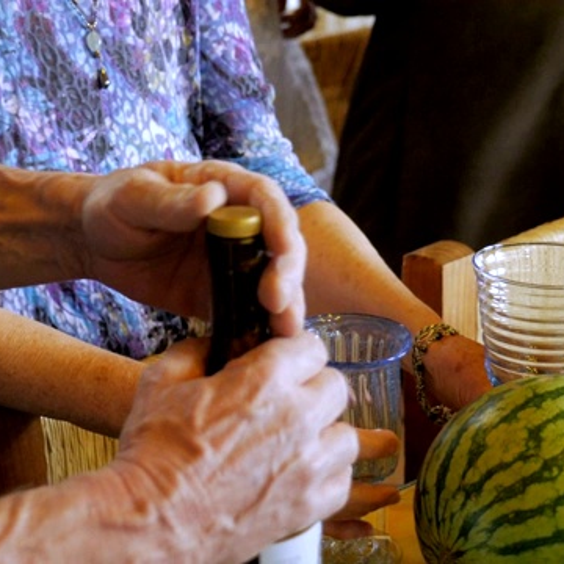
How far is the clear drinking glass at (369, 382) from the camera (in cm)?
94.3
